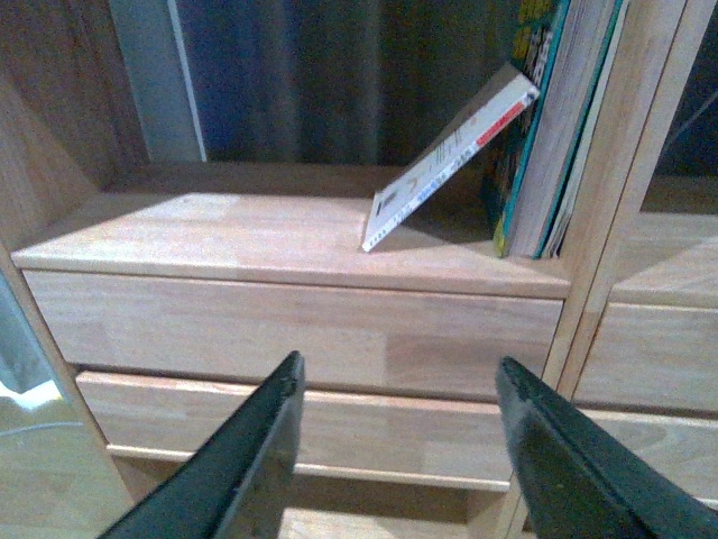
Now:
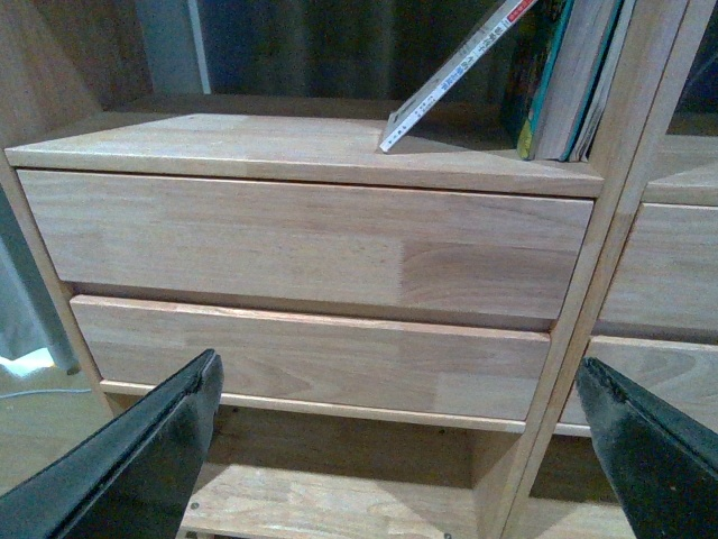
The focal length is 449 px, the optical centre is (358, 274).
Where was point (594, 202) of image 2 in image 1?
[563, 302]
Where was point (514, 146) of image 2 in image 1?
[491, 238]
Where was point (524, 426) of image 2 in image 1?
[508, 485]
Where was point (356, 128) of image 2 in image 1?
[342, 212]
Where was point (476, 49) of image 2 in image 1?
[448, 167]
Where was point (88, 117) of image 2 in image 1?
[87, 201]
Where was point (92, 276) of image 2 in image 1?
[96, 359]
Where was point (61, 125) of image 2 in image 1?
[62, 216]
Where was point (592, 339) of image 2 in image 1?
hidden
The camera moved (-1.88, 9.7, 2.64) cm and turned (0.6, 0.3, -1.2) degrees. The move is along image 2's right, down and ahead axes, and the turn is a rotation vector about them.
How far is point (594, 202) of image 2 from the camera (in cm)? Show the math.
In image 1: (563, 302)
Lens distortion: small
With the camera's turn undone = (563, 302) rotated by (-0.6, -0.3, 1.2) degrees = (560, 311)
Parallax in y = 311 - 202 = 109 px
Pixels from centre = 311 - 274 = 37 px
Depth = (focal length * move down - pixels from centre * move ahead) / parallax = (449 * 9.7 - 37 * 2.64) / 109 = (4355.3 - 97.68) / 109 = 4257.62 / 109 = 39.1 cm
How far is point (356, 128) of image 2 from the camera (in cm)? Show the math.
In image 1: (342, 212)
Lens distortion: small
With the camera's turn undone = (342, 212) rotated by (-0.6, -0.3, 1.2) degrees = (341, 216)
Parallax in y = 216 - 128 = 88 px
Pixels from centre = 216 - 274 = -58 px
Depth = (focal length * move down - pixels from centre * move ahead) / parallax = (449 * 9.7 - (-58) * 2.64) / 88 = (4355.3 - (-153.12)) / 88 = 4508.42 / 88 = 51.2 cm
